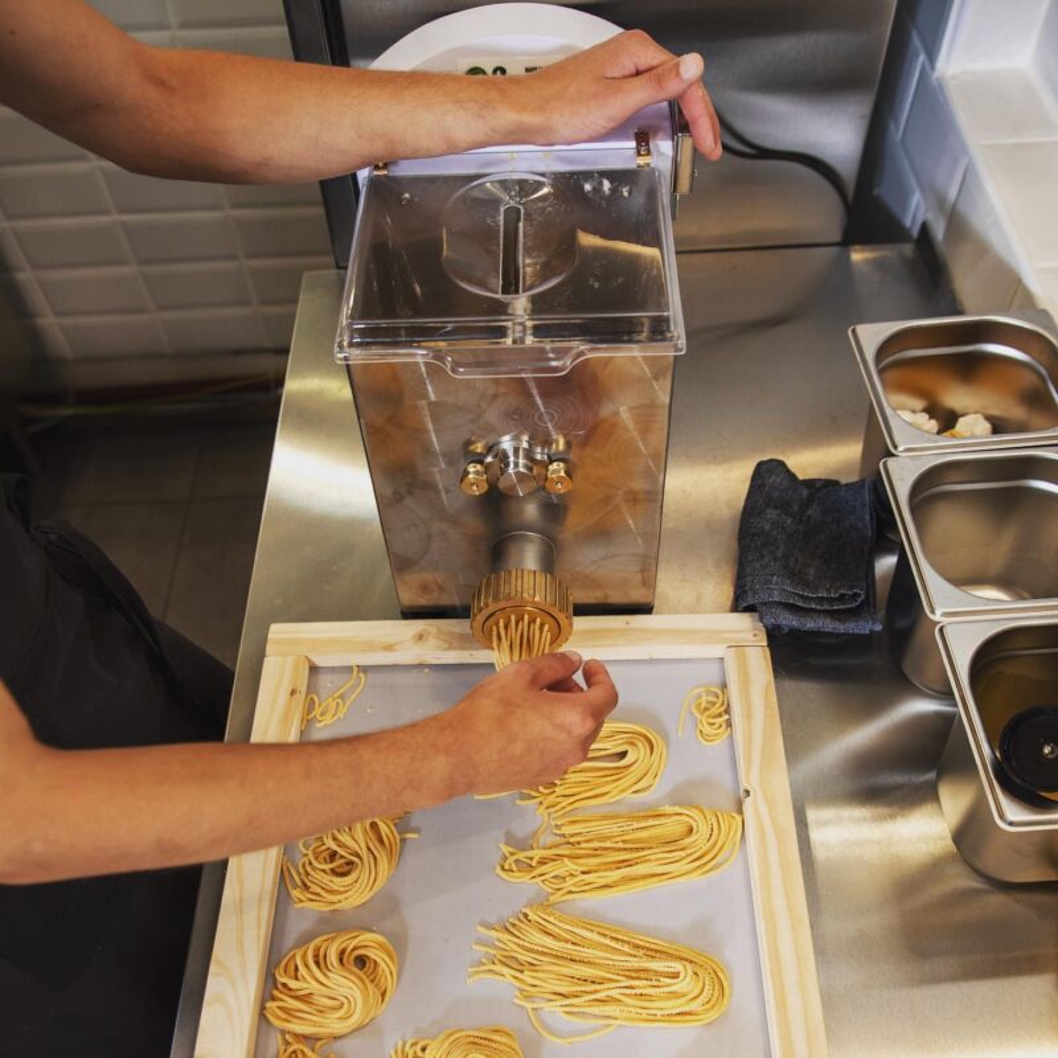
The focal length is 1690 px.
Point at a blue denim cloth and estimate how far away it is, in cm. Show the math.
Pixel: (807, 553)
Endpoints: (776, 459), (832, 631)
Apparent size = sqrt((832 - 776)**2 + (631 - 459)**2) = 181 px
True size ~ 14.2 cm
Distance = focal length * true size / apparent size = 1690 * 14.2 / 181 = 132.6 cm
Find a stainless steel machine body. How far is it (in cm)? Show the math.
Pixel: (516, 348)
Endpoints: (511, 9), (553, 639)
Apparent size = sqrt((553 - 511)**2 + (639 - 9)**2) = 631 px
True size ~ 44.4 cm
Distance = focal length * true size / apparent size = 1690 * 44.4 / 631 = 118.9 cm
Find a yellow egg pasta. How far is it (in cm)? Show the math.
Pixel: (601, 974)
Endpoints: (476, 950), (728, 997)
Apparent size = sqrt((728 - 476)**2 + (997 - 950)**2) = 256 px
True size ~ 17.6 cm
Distance = focal length * true size / apparent size = 1690 * 17.6 / 256 = 116.2 cm
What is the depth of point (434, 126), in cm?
124.9
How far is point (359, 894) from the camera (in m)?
1.205
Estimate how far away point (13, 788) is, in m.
0.982
